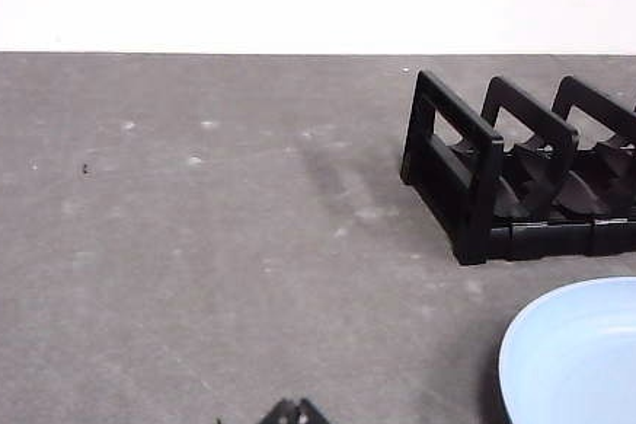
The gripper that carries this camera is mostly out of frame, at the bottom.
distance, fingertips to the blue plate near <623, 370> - 23.9 centimeters.
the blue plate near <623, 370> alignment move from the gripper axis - 15.6 centimeters to the right, then 7.5 centimeters down.
